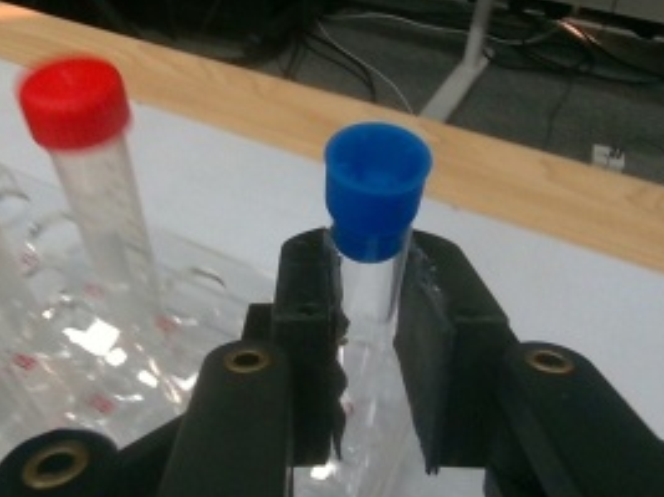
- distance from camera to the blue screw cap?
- 0.069 metres
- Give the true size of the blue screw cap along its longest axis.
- 0.019 metres
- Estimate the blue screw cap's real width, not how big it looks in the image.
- 0.012 metres
